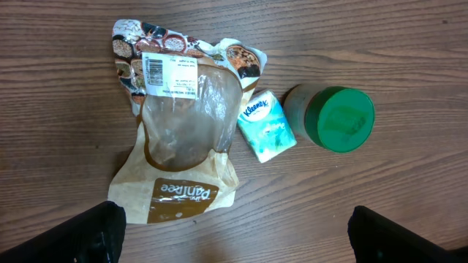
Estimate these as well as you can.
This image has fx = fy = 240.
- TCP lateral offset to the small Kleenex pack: Right by 3.1 cm.
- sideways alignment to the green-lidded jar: Right by 9.3 cm.
